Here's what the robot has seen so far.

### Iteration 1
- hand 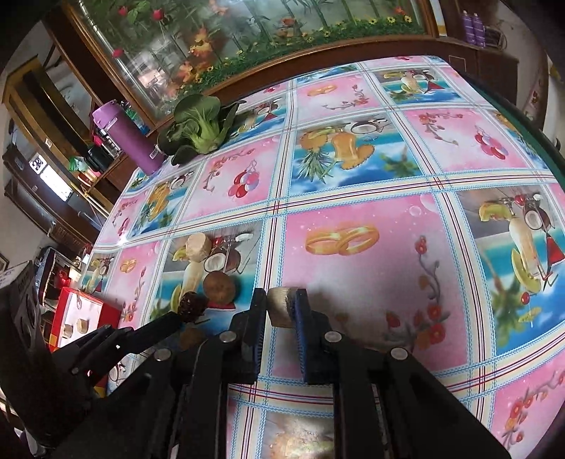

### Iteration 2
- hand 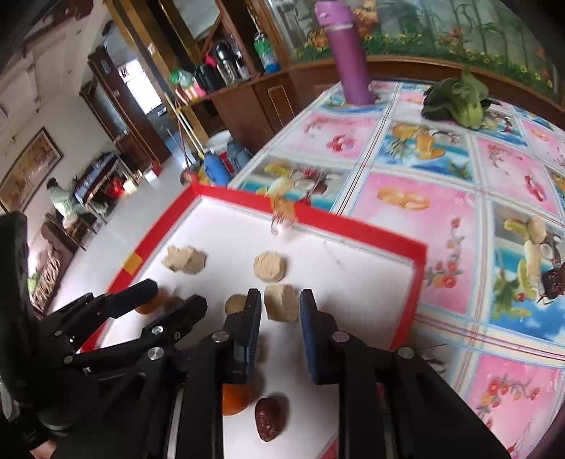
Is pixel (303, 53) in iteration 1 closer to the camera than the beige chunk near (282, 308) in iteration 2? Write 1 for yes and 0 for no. 0
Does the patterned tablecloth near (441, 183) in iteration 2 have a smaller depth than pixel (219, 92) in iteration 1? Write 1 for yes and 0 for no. 1
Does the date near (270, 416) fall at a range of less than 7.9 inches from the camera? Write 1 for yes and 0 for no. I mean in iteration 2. 1
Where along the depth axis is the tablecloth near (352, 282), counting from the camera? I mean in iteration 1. 5.2 inches.
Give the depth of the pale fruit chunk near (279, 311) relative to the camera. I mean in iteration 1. 4.5 inches.
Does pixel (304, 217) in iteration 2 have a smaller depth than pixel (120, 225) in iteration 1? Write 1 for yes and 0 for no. 1
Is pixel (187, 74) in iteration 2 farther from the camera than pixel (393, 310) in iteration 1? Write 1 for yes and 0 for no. 1
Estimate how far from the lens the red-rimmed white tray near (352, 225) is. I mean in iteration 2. 6.0 inches.
